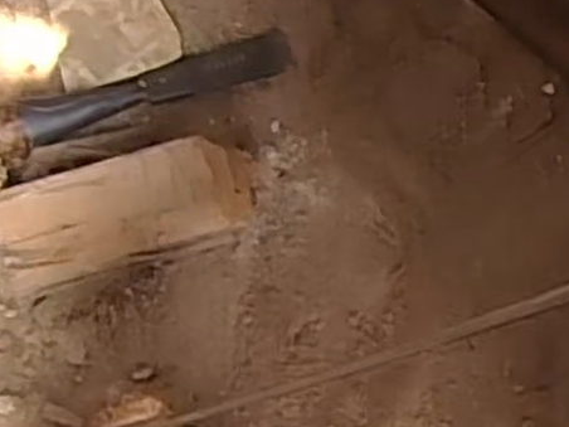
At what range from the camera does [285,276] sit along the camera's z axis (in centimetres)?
53.1

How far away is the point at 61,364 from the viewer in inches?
20.55

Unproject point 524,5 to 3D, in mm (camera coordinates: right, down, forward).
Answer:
(141, -122, 541)

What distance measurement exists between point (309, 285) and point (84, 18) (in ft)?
0.669

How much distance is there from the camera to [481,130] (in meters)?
0.537

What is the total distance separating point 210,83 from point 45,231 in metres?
0.127

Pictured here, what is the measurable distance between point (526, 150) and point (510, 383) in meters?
0.129

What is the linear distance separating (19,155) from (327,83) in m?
0.180

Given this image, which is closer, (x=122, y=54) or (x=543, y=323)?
(x=543, y=323)

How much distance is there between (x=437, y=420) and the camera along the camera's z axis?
0.493m

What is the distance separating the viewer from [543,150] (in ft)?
1.704

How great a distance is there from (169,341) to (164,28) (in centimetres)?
18.2

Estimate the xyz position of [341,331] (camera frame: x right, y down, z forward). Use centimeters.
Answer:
(3.1, 6.5, 51.8)

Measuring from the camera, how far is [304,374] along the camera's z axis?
0.516 meters

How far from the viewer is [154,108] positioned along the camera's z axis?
547mm

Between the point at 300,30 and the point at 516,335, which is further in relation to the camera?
the point at 300,30

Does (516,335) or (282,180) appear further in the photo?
(282,180)

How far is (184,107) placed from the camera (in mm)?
550

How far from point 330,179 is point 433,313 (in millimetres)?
95

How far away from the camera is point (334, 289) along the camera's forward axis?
1.722ft

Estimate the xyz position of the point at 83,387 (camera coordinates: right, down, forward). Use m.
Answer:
(-0.107, 0.093, 0.518)
